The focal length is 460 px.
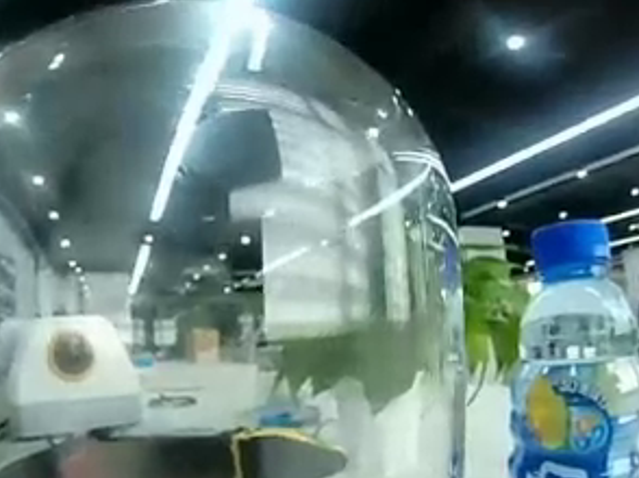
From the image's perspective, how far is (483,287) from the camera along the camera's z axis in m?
0.503

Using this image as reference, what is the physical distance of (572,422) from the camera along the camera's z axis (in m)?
0.157

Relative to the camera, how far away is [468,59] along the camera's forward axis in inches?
121.11

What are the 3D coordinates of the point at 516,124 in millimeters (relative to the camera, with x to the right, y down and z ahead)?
(1832, -1046, 3847)

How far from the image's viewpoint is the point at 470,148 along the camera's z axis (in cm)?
427.4

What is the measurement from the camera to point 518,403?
0.615ft

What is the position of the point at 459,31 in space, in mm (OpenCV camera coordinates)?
(1017, -1384, 2799)

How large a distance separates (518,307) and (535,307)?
35.6 centimetres

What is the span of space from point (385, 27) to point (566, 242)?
9.657 feet

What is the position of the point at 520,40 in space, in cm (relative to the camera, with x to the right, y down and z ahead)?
(149.4, -139.2, 282.3)

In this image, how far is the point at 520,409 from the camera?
0.603ft

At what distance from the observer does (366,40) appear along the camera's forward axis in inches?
114.05

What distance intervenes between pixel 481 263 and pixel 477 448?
266 millimetres

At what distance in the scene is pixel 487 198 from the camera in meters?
5.323

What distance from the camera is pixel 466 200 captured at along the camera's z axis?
17.584ft
